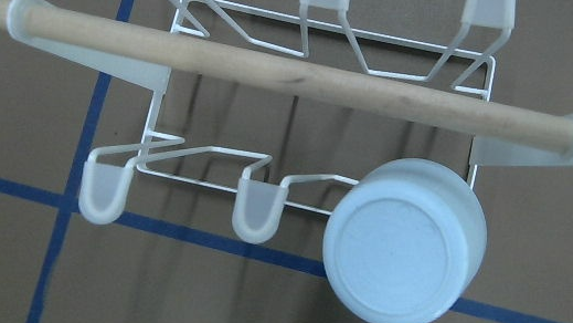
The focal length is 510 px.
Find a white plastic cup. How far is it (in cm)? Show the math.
Position in the image: (406, 233)
Endpoints: (351, 190), (458, 296)
Apparent span = √((458 − 351)² + (296 − 190)²) = 151 px
Real span ≈ 5.6 cm
Depth = focal length × real span ÷ apparent span = 510 × 5.6 ÷ 151 = 18.9 cm
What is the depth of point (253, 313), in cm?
35.1
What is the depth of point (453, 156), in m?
0.36
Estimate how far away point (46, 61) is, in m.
0.38
